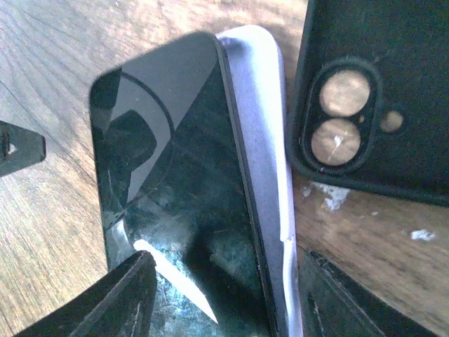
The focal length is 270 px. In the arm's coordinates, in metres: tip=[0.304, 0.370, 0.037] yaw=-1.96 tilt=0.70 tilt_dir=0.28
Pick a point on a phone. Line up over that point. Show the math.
Phone: pixel (177, 198)
Spot straight below the gripper: (229, 266)
Error right in the picture ≈ -0.022 m
Error up in the picture ≈ 0.024 m
Picture right, in the arm's axes = (cos(yaw), sin(yaw)) = (cos(-1.96), sin(-1.96)) = (-0.379, -0.925)
Picture up, in the arm's axes = (-sin(yaw), cos(yaw)) = (0.925, -0.379)
Move = error right × picture right + error up × picture up = -0.022 × (-0.379, -0.925) + 0.024 × (0.925, -0.379) = (0.031, 0.011) m
New position = tip + move = (0.304, 0.370) + (0.031, 0.011) = (0.335, 0.381) m
Distance to move = √(0.031² + 0.011²) = 0.033 m
Already lined up (within 0.02 m)? 0.033 ≥ 0.02, so no
